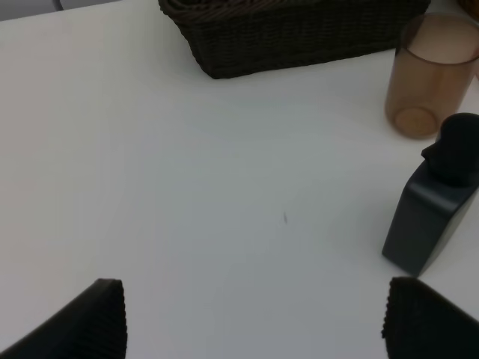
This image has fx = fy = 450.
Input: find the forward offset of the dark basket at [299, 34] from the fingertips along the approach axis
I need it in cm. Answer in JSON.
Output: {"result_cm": 38.0}
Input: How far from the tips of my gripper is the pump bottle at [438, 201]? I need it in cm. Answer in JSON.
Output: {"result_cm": 19.3}
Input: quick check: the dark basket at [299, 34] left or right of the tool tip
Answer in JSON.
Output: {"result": "right"}
